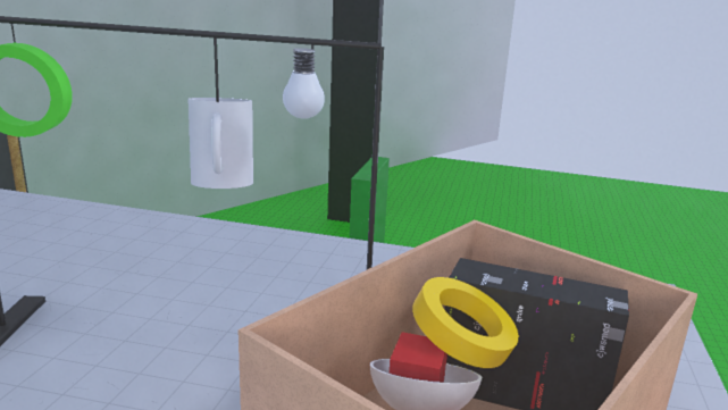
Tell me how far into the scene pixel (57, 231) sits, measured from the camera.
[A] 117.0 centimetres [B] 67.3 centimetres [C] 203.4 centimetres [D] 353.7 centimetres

A

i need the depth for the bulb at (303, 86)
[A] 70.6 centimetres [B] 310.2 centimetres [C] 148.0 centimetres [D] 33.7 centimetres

A

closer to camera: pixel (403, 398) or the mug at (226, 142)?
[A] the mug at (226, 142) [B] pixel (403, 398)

B

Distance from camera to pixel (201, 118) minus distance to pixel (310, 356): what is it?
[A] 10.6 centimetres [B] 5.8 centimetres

A

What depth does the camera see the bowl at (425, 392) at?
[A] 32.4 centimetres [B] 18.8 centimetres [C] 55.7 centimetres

C

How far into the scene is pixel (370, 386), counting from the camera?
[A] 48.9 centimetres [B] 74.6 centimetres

B

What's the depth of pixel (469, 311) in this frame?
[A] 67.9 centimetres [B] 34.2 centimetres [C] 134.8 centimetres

A

